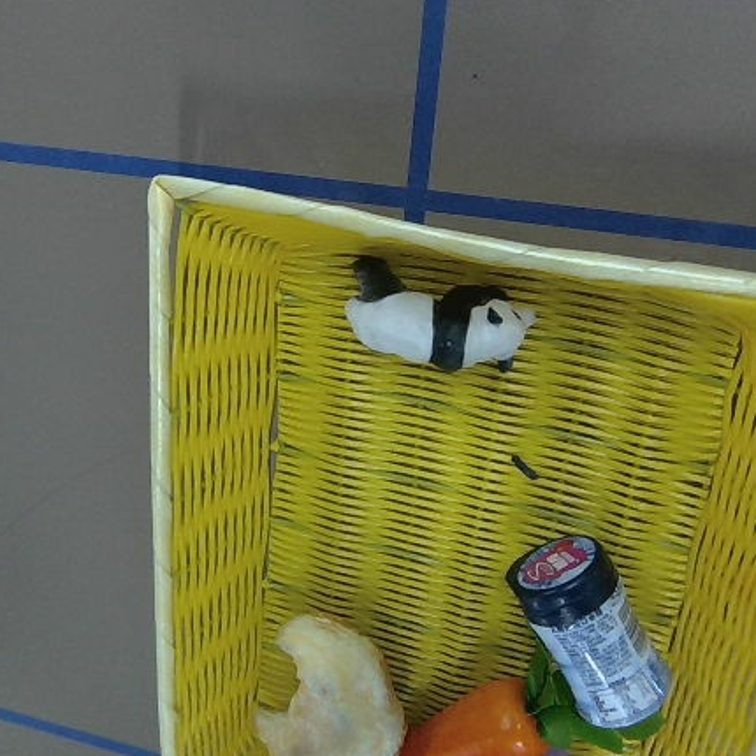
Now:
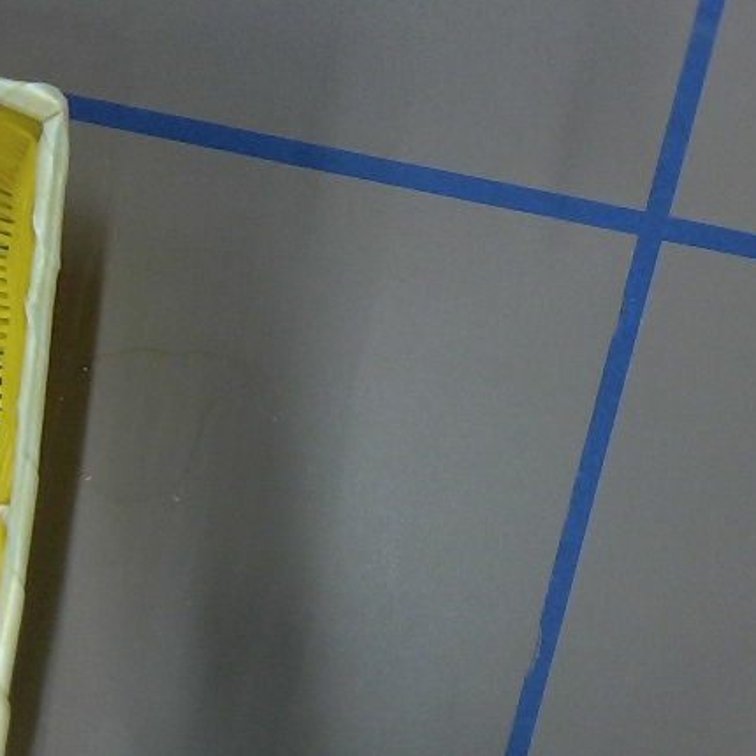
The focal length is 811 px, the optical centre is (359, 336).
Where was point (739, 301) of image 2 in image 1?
out of view
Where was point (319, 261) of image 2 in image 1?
out of view
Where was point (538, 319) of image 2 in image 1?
out of view
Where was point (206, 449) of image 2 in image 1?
out of view
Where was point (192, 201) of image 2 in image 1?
out of view
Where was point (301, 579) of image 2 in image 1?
out of view
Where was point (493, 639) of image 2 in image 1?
out of view
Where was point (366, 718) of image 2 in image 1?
out of view
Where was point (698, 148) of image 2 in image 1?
out of view
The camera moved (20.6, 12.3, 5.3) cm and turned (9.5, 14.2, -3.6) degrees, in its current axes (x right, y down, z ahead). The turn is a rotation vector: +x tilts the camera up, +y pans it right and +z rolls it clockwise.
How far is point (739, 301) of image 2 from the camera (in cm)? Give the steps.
Match in image 1: out of view, so can't triangulate
Estimated depth ≈ 34.3 cm
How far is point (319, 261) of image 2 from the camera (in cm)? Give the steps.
Match in image 1: out of view, so can't triangulate
Estimated depth ≈ 34.2 cm
